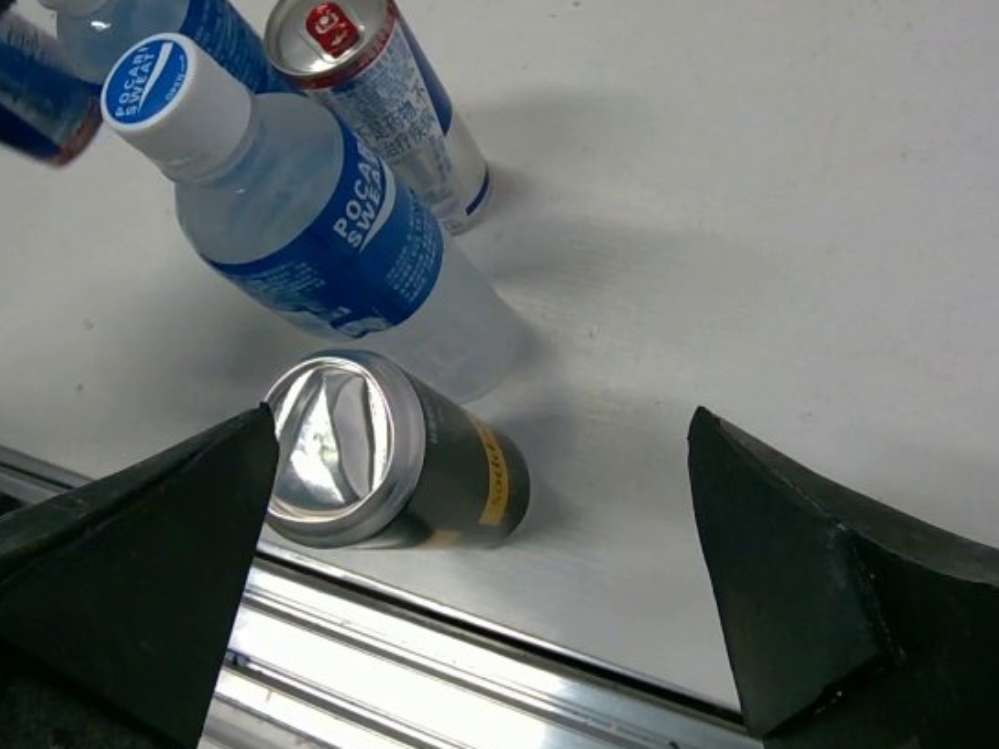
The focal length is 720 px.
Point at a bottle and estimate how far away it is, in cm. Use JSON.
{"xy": [292, 209], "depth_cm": 20.1}
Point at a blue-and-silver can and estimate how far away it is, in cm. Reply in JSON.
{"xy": [10, 86], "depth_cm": 26.1}
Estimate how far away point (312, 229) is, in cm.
20.5
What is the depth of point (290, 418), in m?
0.20
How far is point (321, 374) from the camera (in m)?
0.20
